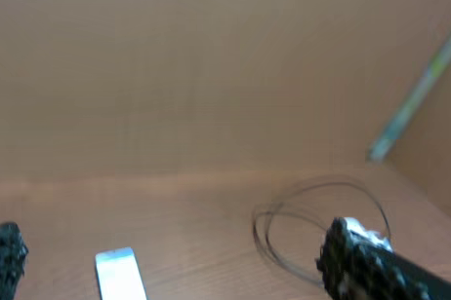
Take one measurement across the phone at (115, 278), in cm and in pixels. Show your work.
True span ≈ 7.0 cm
Edge pixels: (99, 282), (138, 274)
Apparent span = √((138 − 99)² + (282 − 274)²) = 40 px
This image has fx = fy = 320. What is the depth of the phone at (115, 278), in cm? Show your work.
Depth = focal length × true span / apparent span = 320 × 7.0 / 40 = 56.0 cm
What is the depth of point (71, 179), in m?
0.758
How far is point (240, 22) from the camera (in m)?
0.671
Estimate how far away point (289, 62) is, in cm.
76.4
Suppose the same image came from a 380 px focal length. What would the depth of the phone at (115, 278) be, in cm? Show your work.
Depth = focal length × true span / apparent span = 380 × 7.0 / 40 = 66.5 cm
